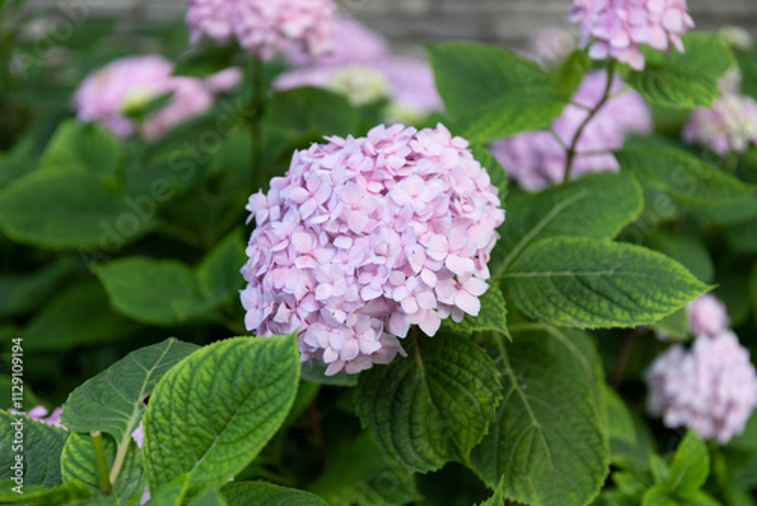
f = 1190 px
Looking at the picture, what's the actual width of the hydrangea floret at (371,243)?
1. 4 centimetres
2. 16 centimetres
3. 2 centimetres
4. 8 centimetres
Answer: 2
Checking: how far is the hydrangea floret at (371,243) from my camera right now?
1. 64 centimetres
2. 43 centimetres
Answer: 1
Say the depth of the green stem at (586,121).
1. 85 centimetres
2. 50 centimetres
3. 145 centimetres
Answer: 1
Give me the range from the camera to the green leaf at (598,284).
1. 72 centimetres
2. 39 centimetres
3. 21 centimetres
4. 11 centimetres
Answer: 1
